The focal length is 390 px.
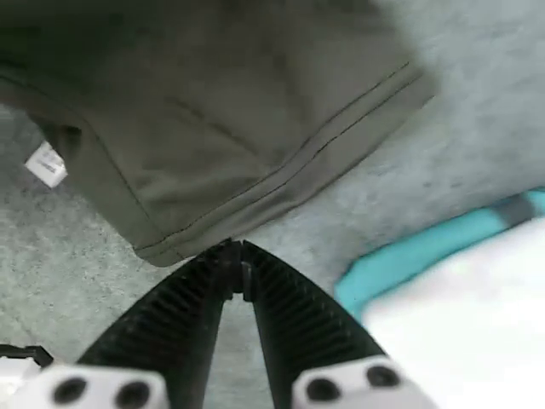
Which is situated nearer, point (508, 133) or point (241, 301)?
point (508, 133)

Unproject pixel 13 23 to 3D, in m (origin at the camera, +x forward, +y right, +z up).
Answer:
(0.170, -0.112, 0.078)

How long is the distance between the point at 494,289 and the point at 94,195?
0.661ft

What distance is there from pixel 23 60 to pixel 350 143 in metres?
0.159

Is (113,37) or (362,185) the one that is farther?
(362,185)

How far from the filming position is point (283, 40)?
180 millimetres

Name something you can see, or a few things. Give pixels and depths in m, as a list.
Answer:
- olive shirt [214,102]: 0.184 m

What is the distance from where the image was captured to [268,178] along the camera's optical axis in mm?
196

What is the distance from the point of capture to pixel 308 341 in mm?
90

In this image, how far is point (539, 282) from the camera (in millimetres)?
187

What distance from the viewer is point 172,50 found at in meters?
0.177

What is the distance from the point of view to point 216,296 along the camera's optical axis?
11.2 cm

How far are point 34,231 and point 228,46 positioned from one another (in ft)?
0.467

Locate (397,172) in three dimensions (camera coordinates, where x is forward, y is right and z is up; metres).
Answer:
(0.207, 0.069, 0.014)

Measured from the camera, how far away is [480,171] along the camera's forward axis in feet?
0.687

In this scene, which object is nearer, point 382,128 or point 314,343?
point 314,343

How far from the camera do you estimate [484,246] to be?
7.75 inches

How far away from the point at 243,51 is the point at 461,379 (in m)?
0.199
